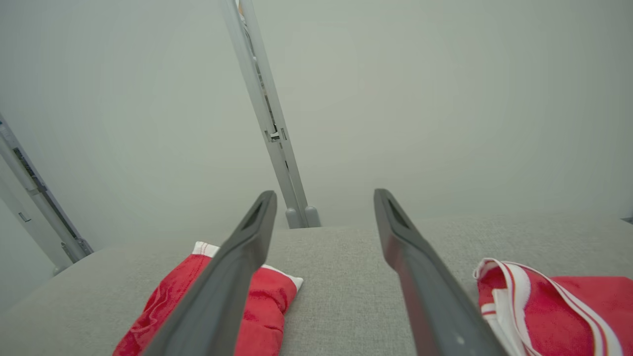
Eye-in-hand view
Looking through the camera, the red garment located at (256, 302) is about 26 centimeters away.
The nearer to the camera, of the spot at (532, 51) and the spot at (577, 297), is the spot at (577, 297).
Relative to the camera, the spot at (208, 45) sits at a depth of 63 centimeters.
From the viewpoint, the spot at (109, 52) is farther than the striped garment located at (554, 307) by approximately 49 centimeters.
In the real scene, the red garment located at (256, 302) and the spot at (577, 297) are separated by 29 centimeters, point to point.
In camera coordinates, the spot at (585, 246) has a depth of 28 centimeters.
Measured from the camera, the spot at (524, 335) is 18 centimeters away.
